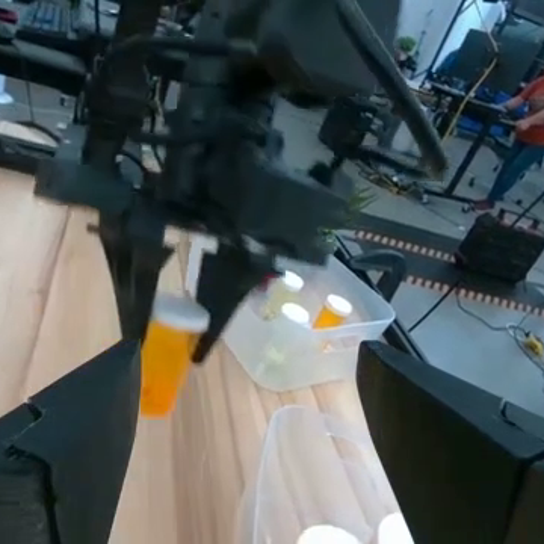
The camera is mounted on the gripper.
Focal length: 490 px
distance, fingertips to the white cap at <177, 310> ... 7 inches
